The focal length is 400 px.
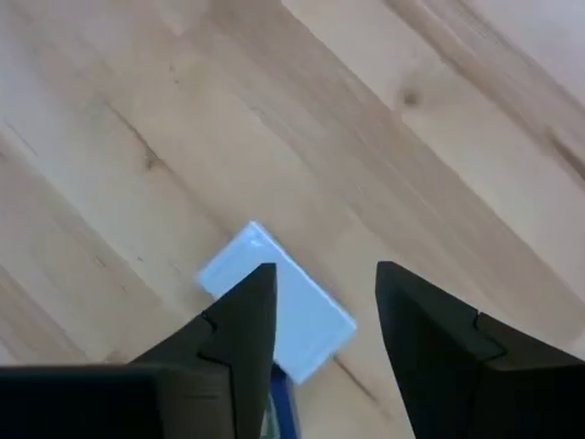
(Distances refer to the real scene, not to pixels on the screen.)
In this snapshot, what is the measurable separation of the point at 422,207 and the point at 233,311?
0.125 meters

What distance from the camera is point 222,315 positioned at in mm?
74

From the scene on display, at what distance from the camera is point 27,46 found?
0.190 meters

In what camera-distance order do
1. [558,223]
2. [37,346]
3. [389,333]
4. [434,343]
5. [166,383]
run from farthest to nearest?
[37,346], [558,223], [389,333], [434,343], [166,383]

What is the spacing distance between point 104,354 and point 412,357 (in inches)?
6.35

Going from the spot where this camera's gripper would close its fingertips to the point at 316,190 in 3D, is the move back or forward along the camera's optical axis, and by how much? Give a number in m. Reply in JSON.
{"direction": "forward", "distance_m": 0.072}

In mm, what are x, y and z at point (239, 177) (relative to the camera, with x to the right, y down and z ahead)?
(-24, -19, 183)

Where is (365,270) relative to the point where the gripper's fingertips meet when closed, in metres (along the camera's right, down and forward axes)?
(0.021, 0.004, 0.070)

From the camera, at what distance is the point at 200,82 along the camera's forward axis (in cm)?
18.4

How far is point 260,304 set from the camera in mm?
80

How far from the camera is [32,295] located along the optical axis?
192 mm

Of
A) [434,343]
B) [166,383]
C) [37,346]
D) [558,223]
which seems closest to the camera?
[166,383]

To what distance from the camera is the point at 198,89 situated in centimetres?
18.4

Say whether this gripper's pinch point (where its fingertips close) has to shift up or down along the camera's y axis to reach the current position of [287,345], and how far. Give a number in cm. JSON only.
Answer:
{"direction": "down", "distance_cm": 3.7}

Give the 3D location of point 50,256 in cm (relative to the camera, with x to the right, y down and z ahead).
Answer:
(-11.6, 1.8, 19.1)

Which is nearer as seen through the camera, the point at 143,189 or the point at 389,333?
the point at 389,333

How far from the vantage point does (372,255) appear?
17.9 centimetres

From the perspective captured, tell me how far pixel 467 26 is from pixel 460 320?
15.4 cm

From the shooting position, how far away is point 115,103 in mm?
187

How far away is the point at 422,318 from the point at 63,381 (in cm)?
6.1

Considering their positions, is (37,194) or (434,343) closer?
(434,343)

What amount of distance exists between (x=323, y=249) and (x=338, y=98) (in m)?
0.069

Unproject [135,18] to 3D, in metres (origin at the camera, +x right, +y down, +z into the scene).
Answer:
(-0.073, -0.094, 0.186)

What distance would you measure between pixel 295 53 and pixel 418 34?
2.19 inches

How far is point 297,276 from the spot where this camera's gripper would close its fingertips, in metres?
0.067

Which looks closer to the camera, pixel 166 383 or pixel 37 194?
pixel 166 383

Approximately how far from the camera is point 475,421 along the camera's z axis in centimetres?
6.0
